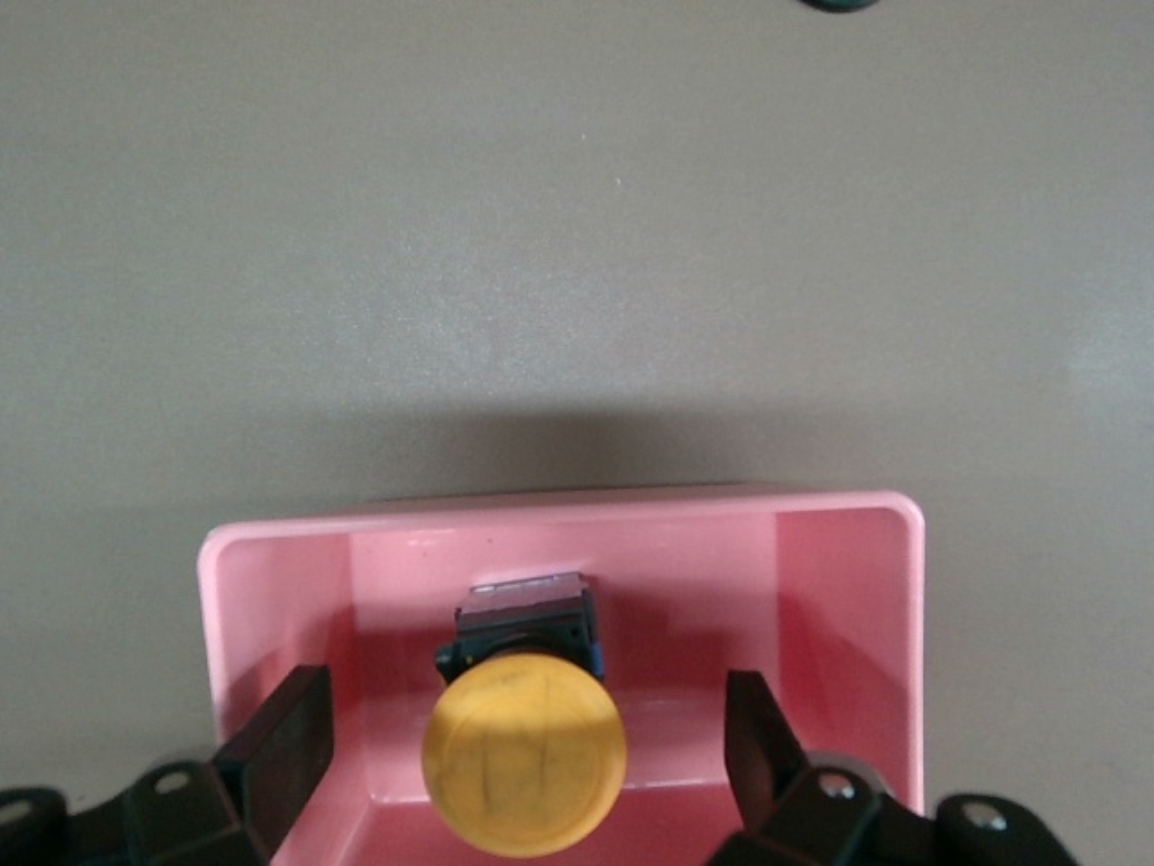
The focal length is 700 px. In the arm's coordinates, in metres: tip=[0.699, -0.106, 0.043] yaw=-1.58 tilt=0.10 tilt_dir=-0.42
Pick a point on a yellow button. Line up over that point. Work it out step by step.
Yellow button: at (525, 753)
Where the gripper would land: (535, 689)
Error right in the image ≈ -0.002 m
Error up in the image ≈ 0.002 m
Image right, in the arm's axes = (cos(yaw), sin(yaw)) = (cos(-1.58), sin(-1.58)) = (-0.009, -1.000)
Image up, in the arm's axes = (-sin(yaw), cos(yaw)) = (1.000, -0.009)
Move = error right × image right + error up × image up = -0.002 × (-0.009, -1.000) + 0.002 × (1.000, -0.009) = (0.002, 0.002) m
Target = tip + move = (0.699, -0.106) + (0.002, 0.002) = (0.701, -0.104) m
Distance to move = √(0.002² + 0.002²) = 0.003 m
Already lined up (within 0.02 m)? 0.003 < 0.02, so yes
